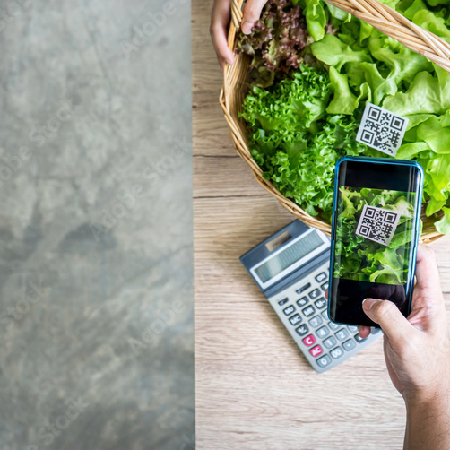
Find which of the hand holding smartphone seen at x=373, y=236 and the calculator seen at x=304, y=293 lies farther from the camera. The calculator
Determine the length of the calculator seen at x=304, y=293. Approximately 6.9in
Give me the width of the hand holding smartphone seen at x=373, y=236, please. Approximately 3.4in
